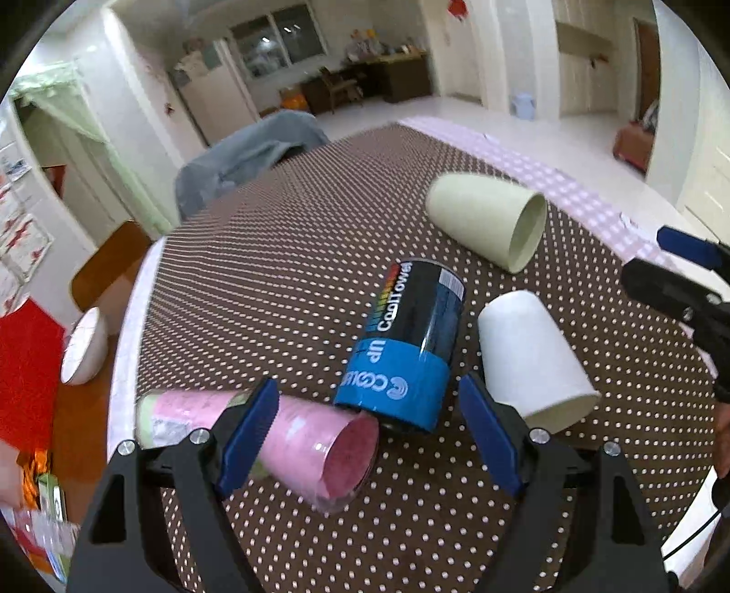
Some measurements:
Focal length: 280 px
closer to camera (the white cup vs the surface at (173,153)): white cup
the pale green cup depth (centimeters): 19.0
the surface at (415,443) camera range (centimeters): 17.2
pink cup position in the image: (310,438)
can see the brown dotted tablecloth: yes
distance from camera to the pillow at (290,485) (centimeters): not in the image
